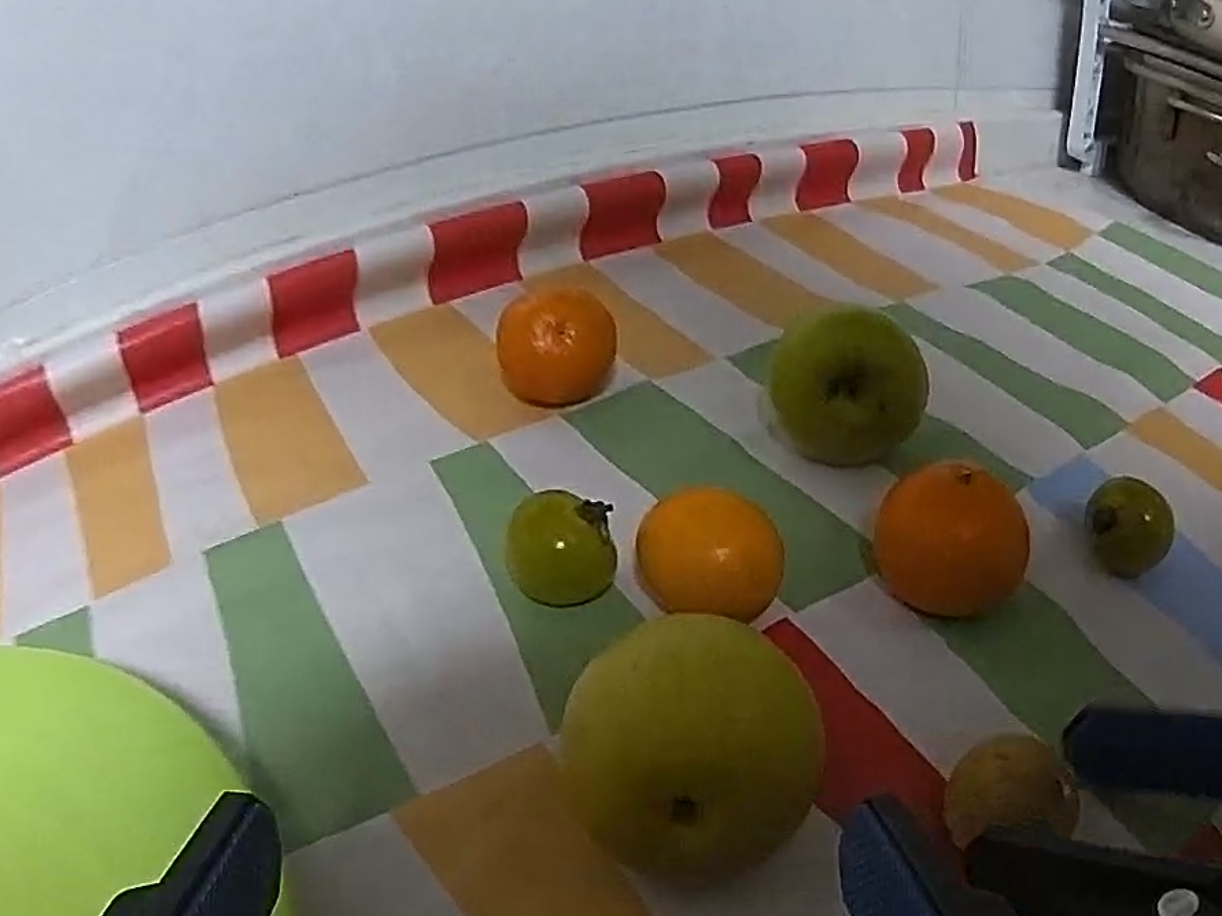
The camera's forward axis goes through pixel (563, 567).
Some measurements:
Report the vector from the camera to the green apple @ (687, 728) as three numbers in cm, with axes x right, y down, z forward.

(2.1, 2.5, 13.8)

